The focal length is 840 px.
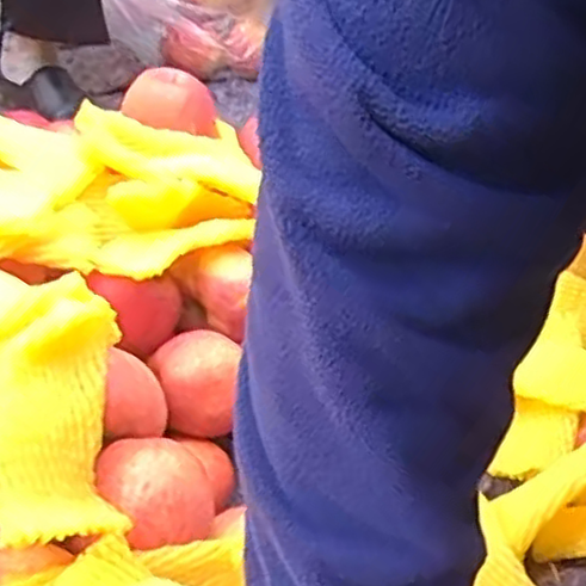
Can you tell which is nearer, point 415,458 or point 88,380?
point 415,458

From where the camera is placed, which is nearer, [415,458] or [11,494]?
[415,458]

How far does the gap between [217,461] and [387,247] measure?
373 millimetres

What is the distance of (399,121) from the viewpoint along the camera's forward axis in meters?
0.24

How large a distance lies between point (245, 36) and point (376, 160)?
0.89m

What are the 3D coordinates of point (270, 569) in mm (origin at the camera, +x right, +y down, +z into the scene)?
(-9, 107, 317)

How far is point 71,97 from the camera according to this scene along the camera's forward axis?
3.252ft

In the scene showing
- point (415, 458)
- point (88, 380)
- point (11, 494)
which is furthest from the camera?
point (88, 380)

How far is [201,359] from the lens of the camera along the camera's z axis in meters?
0.58

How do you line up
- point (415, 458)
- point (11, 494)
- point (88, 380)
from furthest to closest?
point (88, 380), point (11, 494), point (415, 458)

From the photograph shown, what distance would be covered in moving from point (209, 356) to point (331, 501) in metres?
0.30

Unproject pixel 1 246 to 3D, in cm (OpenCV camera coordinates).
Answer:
(-18.1, -2.8, 53.7)

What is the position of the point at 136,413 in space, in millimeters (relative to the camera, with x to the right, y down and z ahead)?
(-99, 77, 535)

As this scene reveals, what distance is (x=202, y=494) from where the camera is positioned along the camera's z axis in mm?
503

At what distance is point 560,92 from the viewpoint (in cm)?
24.5

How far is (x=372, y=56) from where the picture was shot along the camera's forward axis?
0.790 feet

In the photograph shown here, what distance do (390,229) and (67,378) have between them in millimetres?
266

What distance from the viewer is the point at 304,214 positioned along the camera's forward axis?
0.26 m

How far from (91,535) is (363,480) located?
20.8 cm

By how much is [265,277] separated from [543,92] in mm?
105

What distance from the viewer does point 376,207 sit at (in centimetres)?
25.4

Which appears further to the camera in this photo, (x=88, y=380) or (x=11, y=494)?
(x=88, y=380)

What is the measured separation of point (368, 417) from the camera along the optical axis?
10.73 inches
